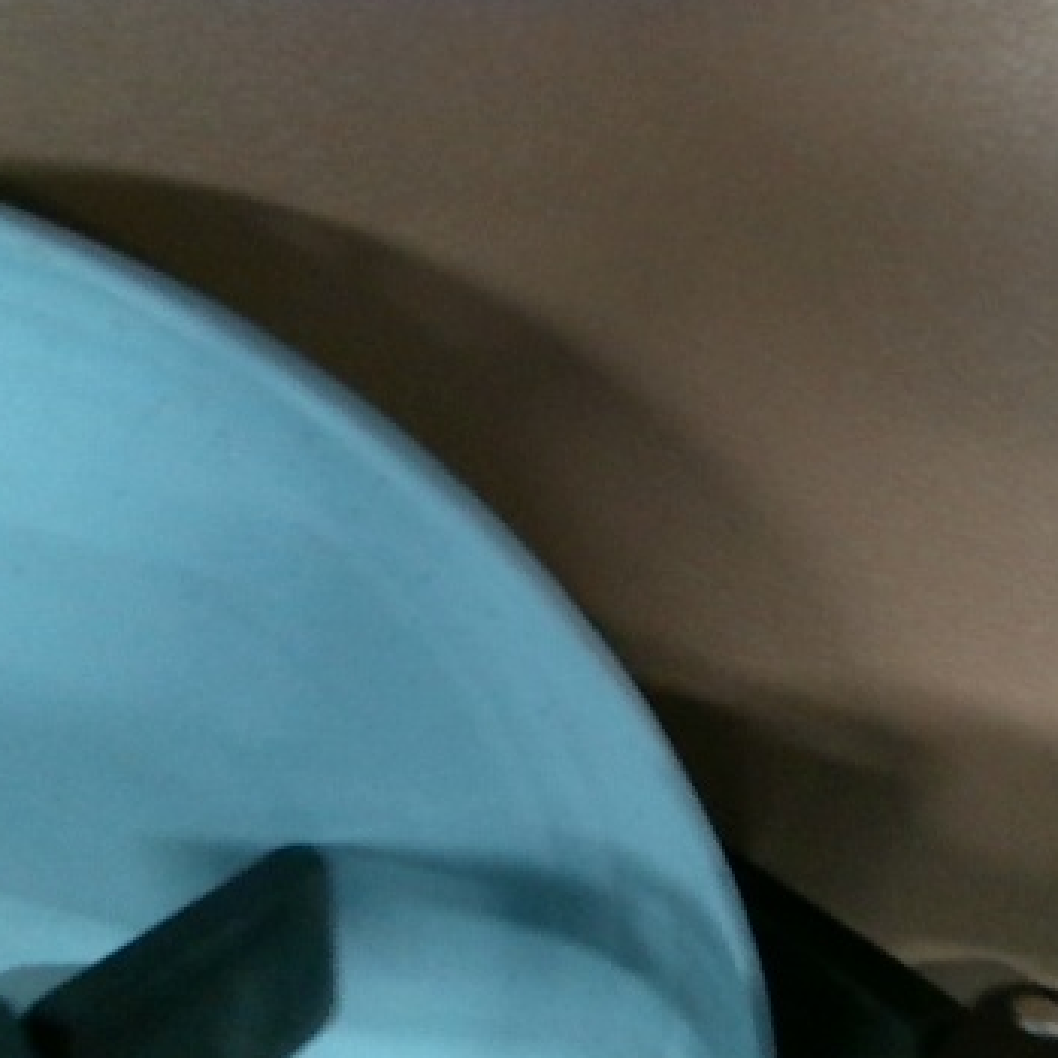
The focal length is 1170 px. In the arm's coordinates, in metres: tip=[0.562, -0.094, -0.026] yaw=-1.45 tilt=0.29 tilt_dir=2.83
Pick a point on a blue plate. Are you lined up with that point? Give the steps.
Blue plate: pixel (40, 603)
Spot straight below the gripper: (519, 844)
Gap right in the picture: about -0.046 m
Gap up in the picture: about 0.052 m
Picture right, in the arm's axes = (cos(yaw), sin(yaw)) = (cos(-1.45), sin(-1.45)) = (0.121, -0.993)
Picture up, in the arm's axes = (-sin(yaw), cos(yaw)) = (0.993, 0.121)
Move = gap right * picture right + gap up * picture up = -0.046 * (0.121, -0.993) + 0.052 * (0.993, 0.121) = (0.046, 0.052) m
Target = tip + move = (0.562, -0.094) + (0.046, 0.052) = (0.608, -0.042) m
Length of the move = sqrt(0.046^2 + 0.052^2) = 0.069 m
Lined up (within 0.02 m)? 0.069 >= 0.02, so no
